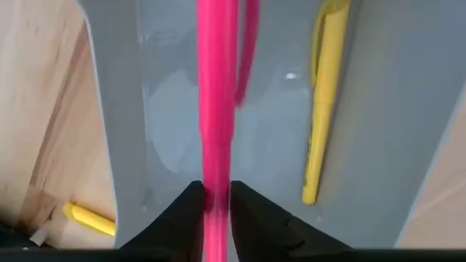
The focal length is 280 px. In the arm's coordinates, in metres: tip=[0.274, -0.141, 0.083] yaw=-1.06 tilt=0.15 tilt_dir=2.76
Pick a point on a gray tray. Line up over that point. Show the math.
Gray tray: at (398, 102)
Spot straight below the gripper: (218, 195)
Offset right in the image ≈ 0.108 m
Offset up in the image ≈ 0.015 m
Image right, in the arm's axes = (cos(yaw), sin(yaw)) = (cos(-1.06), sin(-1.06)) = (0.489, -0.872)
Image up, in the arm's axes = (-sin(yaw), cos(yaw)) = (0.872, 0.489)
Move = offset right * image right + offset up * image up = 0.108 * (0.489, -0.872) + 0.015 * (0.872, 0.489) = (0.066, -0.087) m
New position = tip + move = (0.274, -0.141) + (0.066, -0.087) = (0.340, -0.228) m
Distance to move = sqrt(0.066^2 + (-0.087)^2) = 0.109 m
Already lined up (within 0.02 m)? 0.109 >= 0.02, so no
